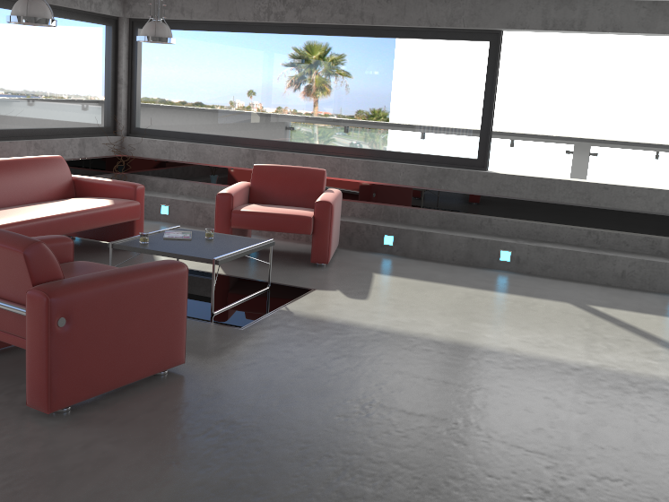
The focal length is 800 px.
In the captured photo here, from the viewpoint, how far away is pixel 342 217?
9.15 meters

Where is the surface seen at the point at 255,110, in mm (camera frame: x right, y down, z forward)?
(-973, -1719, 9707)

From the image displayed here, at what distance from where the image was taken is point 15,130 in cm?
857

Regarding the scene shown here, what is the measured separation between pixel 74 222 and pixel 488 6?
15.6 feet

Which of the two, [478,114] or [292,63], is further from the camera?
[292,63]

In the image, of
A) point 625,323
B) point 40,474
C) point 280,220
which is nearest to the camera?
point 40,474

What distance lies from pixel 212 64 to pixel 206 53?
152mm

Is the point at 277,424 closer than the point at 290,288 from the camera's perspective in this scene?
Yes

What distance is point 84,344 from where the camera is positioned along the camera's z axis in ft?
13.2

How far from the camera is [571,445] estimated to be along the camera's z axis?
4141 millimetres

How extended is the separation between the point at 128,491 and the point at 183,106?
7.39 metres

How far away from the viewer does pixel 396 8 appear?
8706mm

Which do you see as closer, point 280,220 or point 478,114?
point 280,220

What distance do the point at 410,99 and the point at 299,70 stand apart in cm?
139

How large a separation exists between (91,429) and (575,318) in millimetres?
4230

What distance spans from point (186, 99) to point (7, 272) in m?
6.37

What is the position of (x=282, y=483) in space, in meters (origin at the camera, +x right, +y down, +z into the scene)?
(-0.23, 1.02, 3.49)

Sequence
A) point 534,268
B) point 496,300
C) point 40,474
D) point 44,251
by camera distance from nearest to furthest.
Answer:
1. point 40,474
2. point 44,251
3. point 496,300
4. point 534,268

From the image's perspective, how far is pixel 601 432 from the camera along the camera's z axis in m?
4.33

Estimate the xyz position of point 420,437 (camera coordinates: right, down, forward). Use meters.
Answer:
(0.44, 0.95, 4.09)

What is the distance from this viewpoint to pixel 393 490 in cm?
351

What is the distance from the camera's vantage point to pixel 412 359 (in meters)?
5.30

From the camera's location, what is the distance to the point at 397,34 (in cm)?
889
